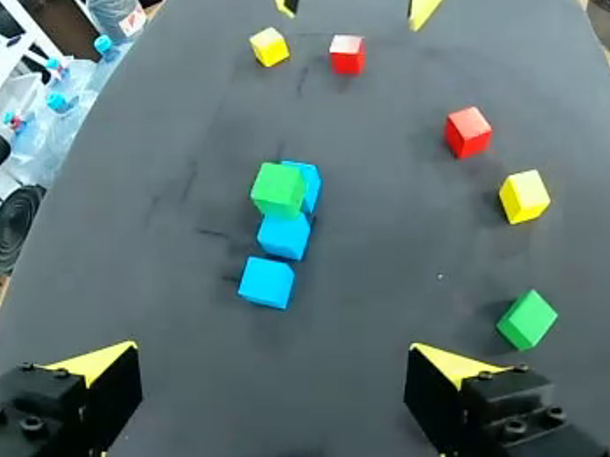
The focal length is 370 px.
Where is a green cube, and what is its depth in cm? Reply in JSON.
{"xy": [279, 184], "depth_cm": 26.2}
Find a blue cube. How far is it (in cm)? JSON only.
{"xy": [267, 281], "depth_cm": 26.6}
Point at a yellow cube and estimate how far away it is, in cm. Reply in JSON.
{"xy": [524, 196], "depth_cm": 23.5}
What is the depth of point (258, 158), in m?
0.351
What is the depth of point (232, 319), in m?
0.290
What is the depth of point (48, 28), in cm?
138.1
